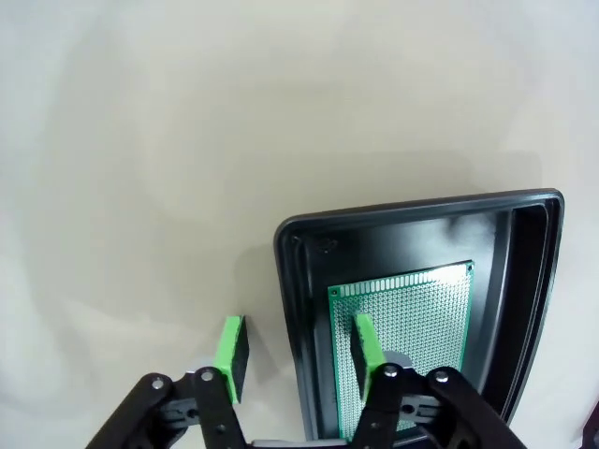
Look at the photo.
### At what distance from the camera does the point at <330, 153> appear? I need it in inches. Return JSON.
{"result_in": 5.6}

### What's the front-to-back distance from the point at <402, 410> to the point at <577, 146>, relative to the camera? I need it in inches. Return JSON.
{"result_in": 2.1}

### How far does the point at <127, 244> lie from the point of view of this shot? I need it in inches. Return JSON.
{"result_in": 5.7}

### I want to know how far the point at <167, 193> is from the point at <179, 133>. I need it in inches. Return JSON.
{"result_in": 1.1}

